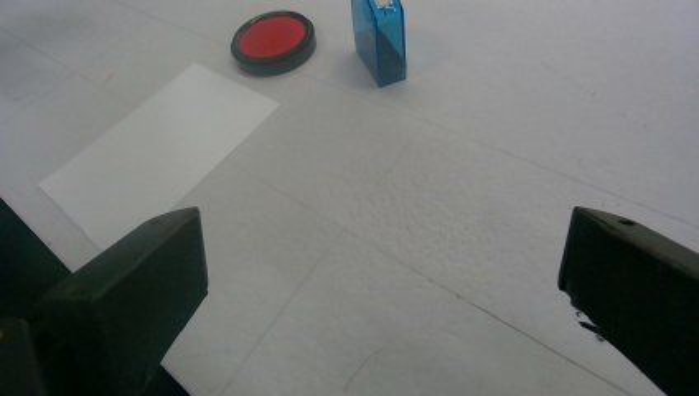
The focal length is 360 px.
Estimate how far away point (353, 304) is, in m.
0.178
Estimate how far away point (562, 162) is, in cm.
20.3
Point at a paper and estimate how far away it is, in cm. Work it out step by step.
Pixel: (127, 179)
Edge pixels: (74, 221), (246, 87)
Span in pixels = sqrt((246 - 74)**2 + (221 - 87)**2) = 218 px
True span ~ 14.8 cm
Depth = focal length * true span / span in pixels = 360 * 14.8 / 218 = 24.4 cm
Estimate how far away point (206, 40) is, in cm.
32.0
